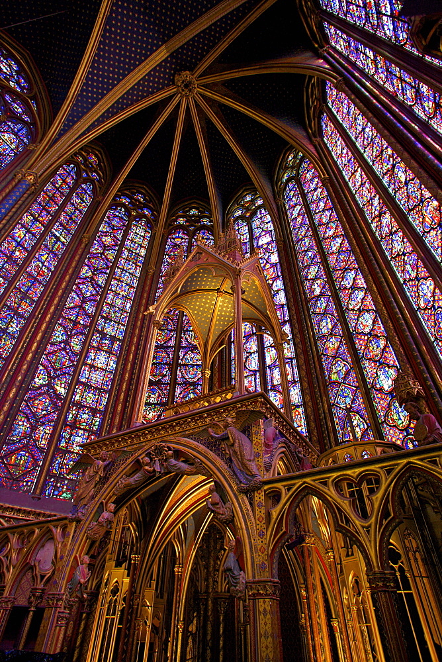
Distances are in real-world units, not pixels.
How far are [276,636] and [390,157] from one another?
27.0 feet

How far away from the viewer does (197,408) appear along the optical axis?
6016mm

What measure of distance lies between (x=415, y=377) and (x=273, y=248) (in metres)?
7.69

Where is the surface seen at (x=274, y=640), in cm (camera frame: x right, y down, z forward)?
(51, 296, 387)

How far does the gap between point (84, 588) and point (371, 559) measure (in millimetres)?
3943

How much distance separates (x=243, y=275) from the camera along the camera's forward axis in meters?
7.97

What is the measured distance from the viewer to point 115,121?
12.8 m

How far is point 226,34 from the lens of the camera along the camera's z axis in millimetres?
12375

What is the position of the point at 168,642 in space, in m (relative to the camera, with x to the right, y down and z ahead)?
(-0.91, 5.40, 7.00)

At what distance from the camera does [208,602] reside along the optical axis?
7504 mm

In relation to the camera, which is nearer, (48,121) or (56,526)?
(56,526)

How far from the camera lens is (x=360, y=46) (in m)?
9.44

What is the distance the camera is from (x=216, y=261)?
8203mm

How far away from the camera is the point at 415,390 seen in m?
5.88

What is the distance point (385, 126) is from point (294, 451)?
6134 mm

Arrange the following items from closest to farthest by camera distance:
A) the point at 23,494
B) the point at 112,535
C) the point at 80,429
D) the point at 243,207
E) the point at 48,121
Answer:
the point at 112,535 → the point at 23,494 → the point at 80,429 → the point at 48,121 → the point at 243,207

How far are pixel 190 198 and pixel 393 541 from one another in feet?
45.4

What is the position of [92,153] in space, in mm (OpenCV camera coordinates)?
(-4489, -6197, 14094)

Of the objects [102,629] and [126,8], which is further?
[126,8]

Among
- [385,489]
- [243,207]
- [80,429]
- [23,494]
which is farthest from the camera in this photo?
[243,207]

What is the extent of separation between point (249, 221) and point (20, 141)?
7.59 m

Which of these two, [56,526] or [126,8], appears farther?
[126,8]

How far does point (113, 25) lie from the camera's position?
1173cm
